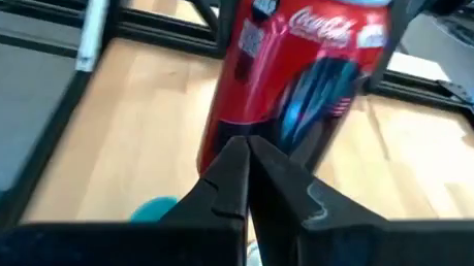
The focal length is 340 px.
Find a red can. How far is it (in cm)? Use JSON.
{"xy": [302, 69], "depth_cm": 13.7}
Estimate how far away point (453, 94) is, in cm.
70.1
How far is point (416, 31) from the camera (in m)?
3.145
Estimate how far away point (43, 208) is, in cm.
35.3
